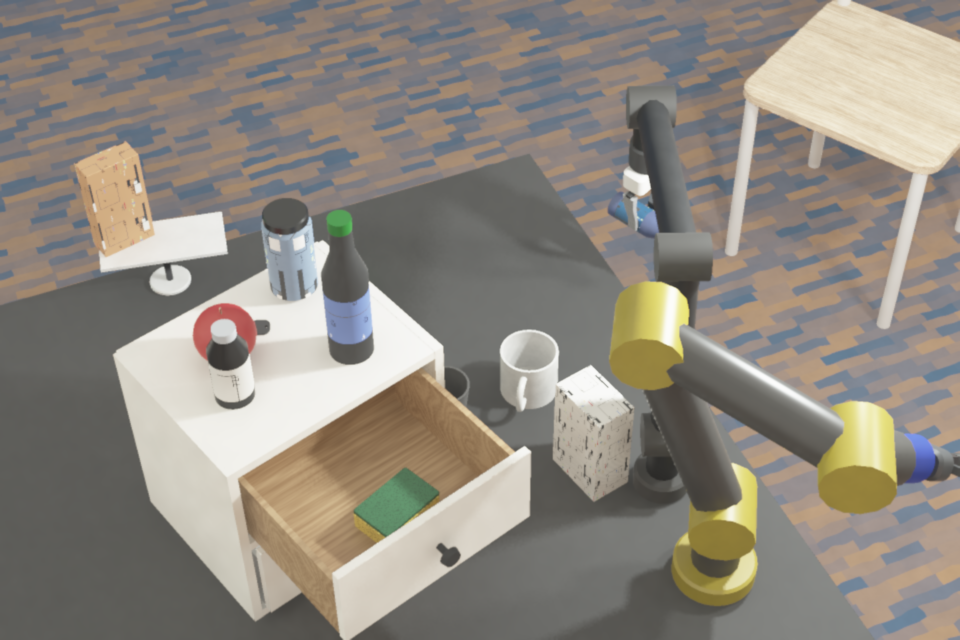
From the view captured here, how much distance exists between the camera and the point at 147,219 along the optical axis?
2540 millimetres

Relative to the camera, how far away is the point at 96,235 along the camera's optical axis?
251.9 centimetres

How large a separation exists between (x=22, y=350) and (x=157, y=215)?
3.892 ft

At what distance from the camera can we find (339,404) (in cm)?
202.0

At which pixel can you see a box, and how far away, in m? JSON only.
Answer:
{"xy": [592, 432], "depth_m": 2.205}

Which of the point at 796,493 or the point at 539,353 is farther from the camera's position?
the point at 796,493

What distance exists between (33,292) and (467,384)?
1523 millimetres

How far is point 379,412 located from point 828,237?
1.708 meters

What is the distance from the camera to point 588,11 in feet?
13.878

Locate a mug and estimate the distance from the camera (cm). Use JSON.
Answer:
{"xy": [529, 369], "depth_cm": 248.0}

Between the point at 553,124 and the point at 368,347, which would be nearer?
the point at 368,347

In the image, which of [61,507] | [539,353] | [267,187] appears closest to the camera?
[61,507]

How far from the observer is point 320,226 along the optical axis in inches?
107.21

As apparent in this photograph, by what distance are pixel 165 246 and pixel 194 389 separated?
1.867ft

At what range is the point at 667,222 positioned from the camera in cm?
207.0

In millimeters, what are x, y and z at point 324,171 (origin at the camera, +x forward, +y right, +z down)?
(3778, -372, -355)

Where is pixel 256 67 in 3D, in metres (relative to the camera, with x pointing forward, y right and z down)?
(4.070, -0.575, -0.650)

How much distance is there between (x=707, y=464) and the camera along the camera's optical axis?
2.002 meters

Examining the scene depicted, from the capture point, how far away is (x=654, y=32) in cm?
416.0
